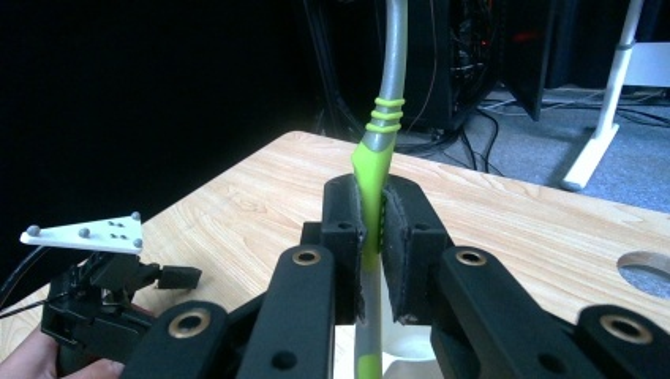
Query: Is the toothbrush at pixel [375, 158] more in the foreground than the surface at [417, 97]? Yes or no?
Result: Yes.
Query: The surface at [111, 135] and the toothbrush at pixel [375, 158]: distance (centimetres)?
Result: Close to 107.2 centimeters.
Query: From this vantage point, how far off is the surface at [100, 251] (centimetres)?
Result: I'd say 26.7 centimeters.
Query: Say the depth of the surface at [617, 70]. Give it in centimetres.
Result: 124.7 centimeters, roughly.
Query: Which is farther away in this picture, the surface at [478, 141] or the surface at [111, 135]?
Result: The surface at [478, 141] is more distant.
Query: Please estimate how far the surface at [632, 280] lies from the surface at [617, 70]. Give it in centimetres.
Result: It comes to 131.9 centimeters.
Query: Depth to the surface at [157, 30], please. Give it in centimetres.
Result: That's 98.1 centimeters.
